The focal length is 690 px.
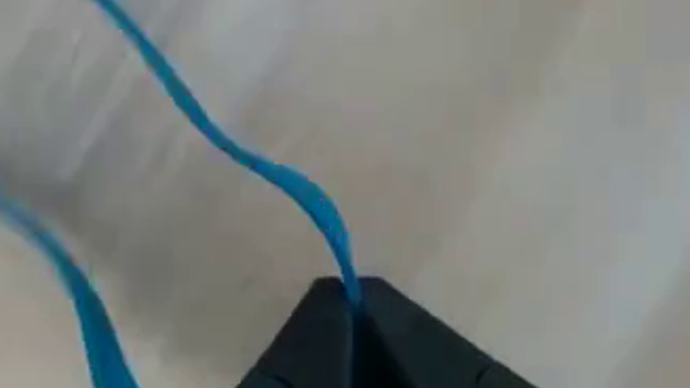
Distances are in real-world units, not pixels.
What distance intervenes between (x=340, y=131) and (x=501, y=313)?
45mm

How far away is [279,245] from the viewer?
123 mm

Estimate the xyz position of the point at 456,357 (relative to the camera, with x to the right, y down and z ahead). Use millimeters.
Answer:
(12, 18, 78)

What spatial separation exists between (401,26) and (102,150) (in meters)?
0.058

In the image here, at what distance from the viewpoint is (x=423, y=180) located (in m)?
0.127

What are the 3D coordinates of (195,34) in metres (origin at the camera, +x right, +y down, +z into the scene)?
(-0.027, -0.028, 0.118)

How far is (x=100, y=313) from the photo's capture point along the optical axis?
0.392 ft

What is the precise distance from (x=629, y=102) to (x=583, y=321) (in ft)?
0.137

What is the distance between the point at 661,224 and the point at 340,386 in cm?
8.8

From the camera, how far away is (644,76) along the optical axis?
0.131 meters

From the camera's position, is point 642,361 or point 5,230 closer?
point 5,230

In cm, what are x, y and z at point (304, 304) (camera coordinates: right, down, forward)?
(-0.6, 1.5, 9.5)

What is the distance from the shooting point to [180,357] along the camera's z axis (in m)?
0.122

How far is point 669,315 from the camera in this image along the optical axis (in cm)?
13.7

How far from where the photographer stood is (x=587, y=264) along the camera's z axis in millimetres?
133

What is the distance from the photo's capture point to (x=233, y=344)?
0.124 m

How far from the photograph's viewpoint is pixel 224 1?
0.118 meters

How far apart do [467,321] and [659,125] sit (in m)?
0.051
